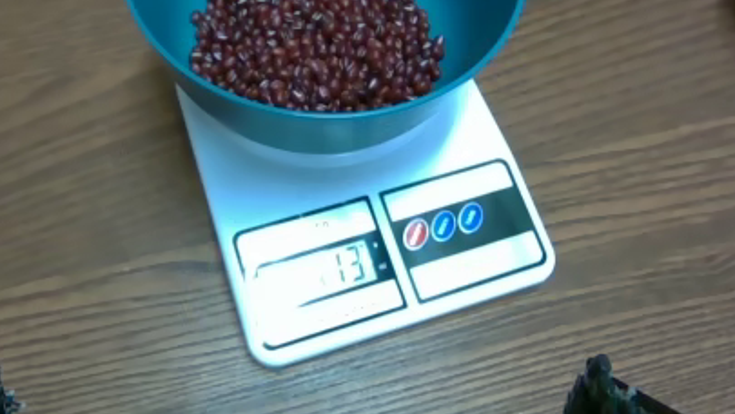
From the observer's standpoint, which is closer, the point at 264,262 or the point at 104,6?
the point at 264,262

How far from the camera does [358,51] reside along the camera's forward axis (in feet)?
0.925

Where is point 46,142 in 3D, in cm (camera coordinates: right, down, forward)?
(-17.1, -3.4, 29.5)

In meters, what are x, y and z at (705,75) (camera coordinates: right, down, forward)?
(0.199, -0.079, 0.373)

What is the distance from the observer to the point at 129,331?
0.264m

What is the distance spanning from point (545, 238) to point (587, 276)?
33 millimetres

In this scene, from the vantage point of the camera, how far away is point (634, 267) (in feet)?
1.032

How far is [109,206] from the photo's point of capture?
287 mm

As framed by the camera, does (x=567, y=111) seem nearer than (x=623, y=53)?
Yes

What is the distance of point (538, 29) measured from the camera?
0.371 metres

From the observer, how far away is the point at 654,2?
392 mm

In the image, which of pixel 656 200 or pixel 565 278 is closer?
pixel 565 278

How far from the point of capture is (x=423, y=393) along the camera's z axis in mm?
274

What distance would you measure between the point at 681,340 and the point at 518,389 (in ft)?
0.283

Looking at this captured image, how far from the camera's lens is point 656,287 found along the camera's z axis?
1.024 ft

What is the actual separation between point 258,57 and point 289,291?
0.365 feet

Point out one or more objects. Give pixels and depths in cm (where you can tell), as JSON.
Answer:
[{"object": "scale", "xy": [476, 256], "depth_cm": 28.7}, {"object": "little window", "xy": [323, 267]}]

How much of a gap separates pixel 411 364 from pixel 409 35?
0.158 meters
